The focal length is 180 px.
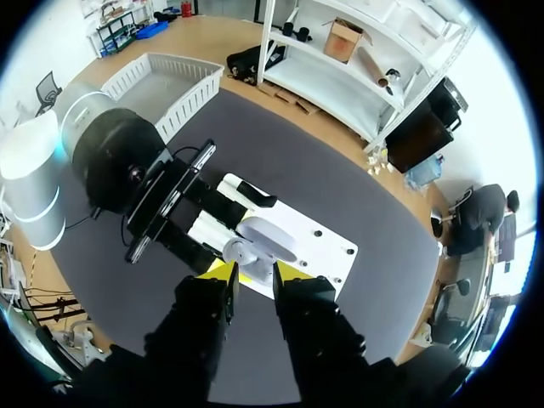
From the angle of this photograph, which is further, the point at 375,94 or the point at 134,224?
the point at 375,94

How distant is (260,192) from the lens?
305mm

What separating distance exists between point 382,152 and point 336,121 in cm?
49.6

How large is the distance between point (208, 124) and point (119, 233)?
0.982 ft

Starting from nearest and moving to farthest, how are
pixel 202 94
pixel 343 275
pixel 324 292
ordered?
pixel 324 292 < pixel 343 275 < pixel 202 94

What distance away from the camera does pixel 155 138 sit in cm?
10.6

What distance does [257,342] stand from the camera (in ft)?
0.812

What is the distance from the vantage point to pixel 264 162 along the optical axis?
1.145ft

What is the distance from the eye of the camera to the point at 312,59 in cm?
134.3

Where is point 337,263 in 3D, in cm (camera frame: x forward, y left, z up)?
(30.2, -14.2, -12.4)

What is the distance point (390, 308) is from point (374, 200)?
27.7 centimetres

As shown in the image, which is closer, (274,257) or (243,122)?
(274,257)

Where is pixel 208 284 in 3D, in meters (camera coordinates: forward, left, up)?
(0.078, 0.026, -0.042)

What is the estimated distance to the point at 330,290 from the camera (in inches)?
2.90

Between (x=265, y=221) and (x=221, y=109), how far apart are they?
0.356 meters

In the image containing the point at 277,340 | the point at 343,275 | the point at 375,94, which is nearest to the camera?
the point at 277,340

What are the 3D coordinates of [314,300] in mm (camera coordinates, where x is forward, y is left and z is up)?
(70, -24, -47)

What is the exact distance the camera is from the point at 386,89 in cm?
82.3

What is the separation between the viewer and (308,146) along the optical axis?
0.376 m

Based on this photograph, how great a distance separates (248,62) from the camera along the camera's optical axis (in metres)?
1.280

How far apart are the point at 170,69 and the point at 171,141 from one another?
28.2 cm

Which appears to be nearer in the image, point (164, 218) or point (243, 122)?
point (164, 218)

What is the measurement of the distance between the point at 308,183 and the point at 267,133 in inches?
5.49
